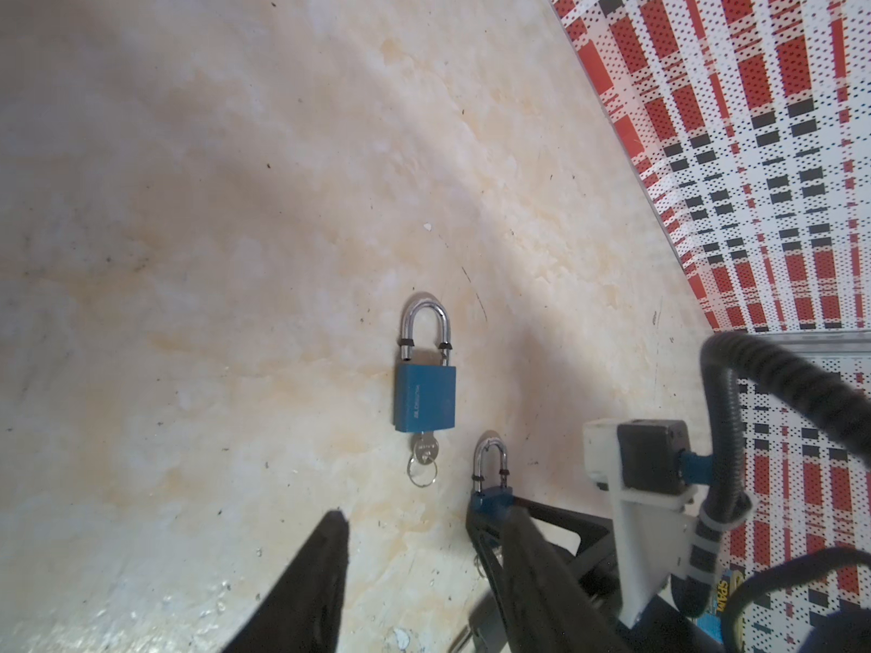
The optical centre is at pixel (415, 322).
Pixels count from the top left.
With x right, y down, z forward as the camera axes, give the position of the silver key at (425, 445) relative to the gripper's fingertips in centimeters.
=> (0.2, 2.3, 14.4)
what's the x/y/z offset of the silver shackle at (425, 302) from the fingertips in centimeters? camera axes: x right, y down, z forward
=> (0.2, -6.4, 15.7)
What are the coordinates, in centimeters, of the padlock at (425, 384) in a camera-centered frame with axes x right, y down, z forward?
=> (0.1, 3.6, 23.0)
